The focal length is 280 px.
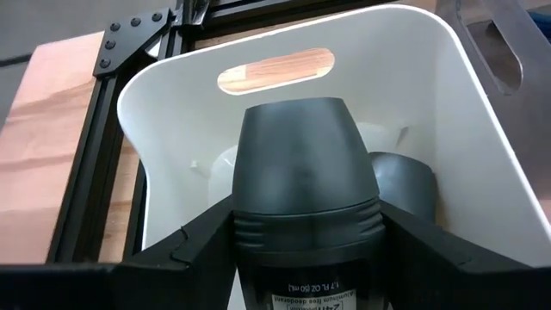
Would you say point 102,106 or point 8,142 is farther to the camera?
point 8,142

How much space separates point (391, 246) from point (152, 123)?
0.112 m

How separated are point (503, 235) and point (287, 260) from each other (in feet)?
0.236

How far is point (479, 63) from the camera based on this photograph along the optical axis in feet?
0.570

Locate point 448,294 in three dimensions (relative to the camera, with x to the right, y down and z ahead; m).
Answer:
(0.038, 0.030, 0.061)

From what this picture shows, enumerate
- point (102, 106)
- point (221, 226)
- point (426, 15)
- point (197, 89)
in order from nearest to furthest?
point (221, 226), point (426, 15), point (197, 89), point (102, 106)

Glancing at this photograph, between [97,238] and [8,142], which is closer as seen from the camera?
[97,238]

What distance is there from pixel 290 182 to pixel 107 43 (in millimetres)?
233

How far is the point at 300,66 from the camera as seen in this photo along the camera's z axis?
207 millimetres

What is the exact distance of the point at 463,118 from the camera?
101mm

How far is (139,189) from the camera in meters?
0.179

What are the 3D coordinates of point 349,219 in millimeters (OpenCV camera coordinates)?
(19, 17, 75)

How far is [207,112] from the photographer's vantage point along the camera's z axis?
15.0 cm

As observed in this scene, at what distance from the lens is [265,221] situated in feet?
0.252

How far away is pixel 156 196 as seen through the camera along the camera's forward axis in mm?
124

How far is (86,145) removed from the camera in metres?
0.200

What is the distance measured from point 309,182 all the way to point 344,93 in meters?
0.091

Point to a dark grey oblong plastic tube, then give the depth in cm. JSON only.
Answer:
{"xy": [306, 198], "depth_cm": 7.5}

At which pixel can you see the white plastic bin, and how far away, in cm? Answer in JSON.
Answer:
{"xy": [164, 113], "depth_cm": 13.4}
